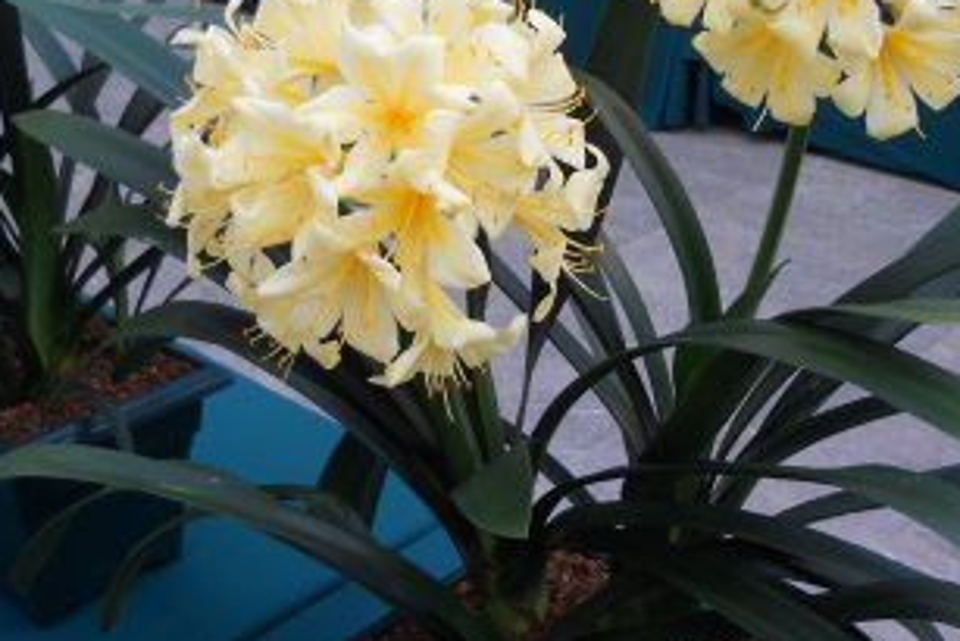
Query: For this image, determine the depth of the yellow flower cluster at x=379, y=164.
A) 1.089 metres
B) 2.341 metres
C) 1.597 metres
Result: A
Query: Is pixel x=401, y=57 more than 2.2 metres from where the picture was taken?
A) No
B) Yes
Result: A
Query: What's the range from the camera to pixel x=423, y=242?
A) 1.598 metres
B) 1.106 metres
Result: B
Query: Distance of pixel x=411, y=433 from the lens?
A) 2.062 metres
B) 1.361 metres
Result: B
Query: How far from the yellow flower cluster at x=379, y=164 is pixel x=480, y=67?
A) 0.021 metres
B) 0.086 metres
C) 0.054 metres
D) 0.033 metres
Result: B
Query: What's the length of the vector from pixel x=411, y=433 to pixel x=423, y=242?
A) 0.144 metres
B) 0.072 metres
C) 0.288 metres
Result: C
Query: Is pixel x=480, y=67 at less than 0.8 metres from the camera?
A) Yes
B) No
Result: B
